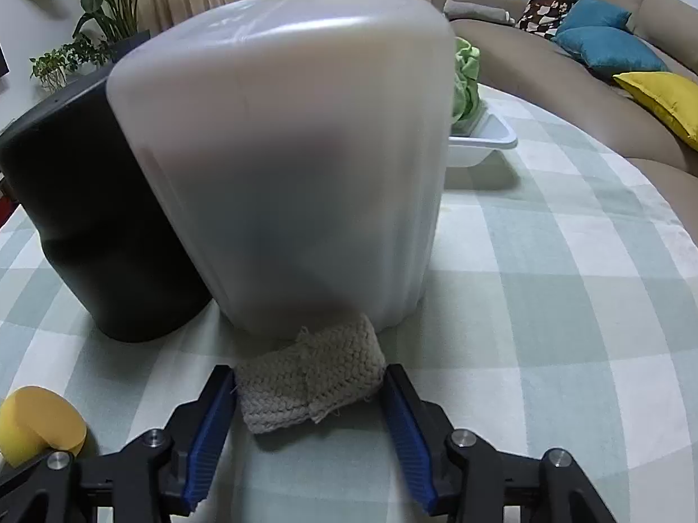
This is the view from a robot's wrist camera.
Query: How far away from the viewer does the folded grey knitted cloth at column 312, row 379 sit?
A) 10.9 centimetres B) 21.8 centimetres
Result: A
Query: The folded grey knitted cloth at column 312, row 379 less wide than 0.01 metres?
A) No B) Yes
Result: A
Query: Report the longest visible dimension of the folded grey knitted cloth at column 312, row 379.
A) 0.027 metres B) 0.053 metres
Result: B
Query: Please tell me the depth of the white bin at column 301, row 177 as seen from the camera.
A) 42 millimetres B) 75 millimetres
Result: B
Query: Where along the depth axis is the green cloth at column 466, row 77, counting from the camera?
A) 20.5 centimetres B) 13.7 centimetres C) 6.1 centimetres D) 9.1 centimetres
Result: A
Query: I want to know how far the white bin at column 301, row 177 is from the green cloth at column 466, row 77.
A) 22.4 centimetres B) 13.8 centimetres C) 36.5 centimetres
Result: A
